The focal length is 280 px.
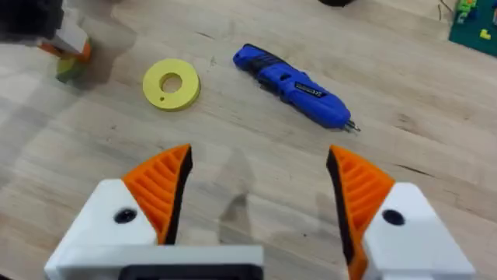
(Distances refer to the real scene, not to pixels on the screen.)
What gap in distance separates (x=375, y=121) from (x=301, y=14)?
0.752 feet

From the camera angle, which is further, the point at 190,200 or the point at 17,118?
the point at 17,118

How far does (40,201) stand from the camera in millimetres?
414

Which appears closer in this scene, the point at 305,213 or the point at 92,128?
the point at 305,213

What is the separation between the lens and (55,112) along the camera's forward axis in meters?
0.45

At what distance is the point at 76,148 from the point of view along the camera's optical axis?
1.434 ft

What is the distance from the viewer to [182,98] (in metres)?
0.45

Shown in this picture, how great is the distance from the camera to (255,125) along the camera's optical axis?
449 mm

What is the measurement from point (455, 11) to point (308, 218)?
456 millimetres

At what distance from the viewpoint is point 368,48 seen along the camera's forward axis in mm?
490

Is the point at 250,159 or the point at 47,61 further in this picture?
the point at 47,61

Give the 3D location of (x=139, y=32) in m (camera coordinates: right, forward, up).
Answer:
(-0.196, 0.497, 0.182)

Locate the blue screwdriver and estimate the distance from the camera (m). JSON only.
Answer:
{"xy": [294, 86], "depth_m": 0.423}

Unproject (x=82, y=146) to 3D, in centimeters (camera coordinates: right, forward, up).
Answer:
(-26.2, 43.8, -1.6)

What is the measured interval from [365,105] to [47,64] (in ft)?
1.75

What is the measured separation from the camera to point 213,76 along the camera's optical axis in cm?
47.3

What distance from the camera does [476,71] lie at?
0.48 meters

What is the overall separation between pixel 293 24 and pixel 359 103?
183 millimetres
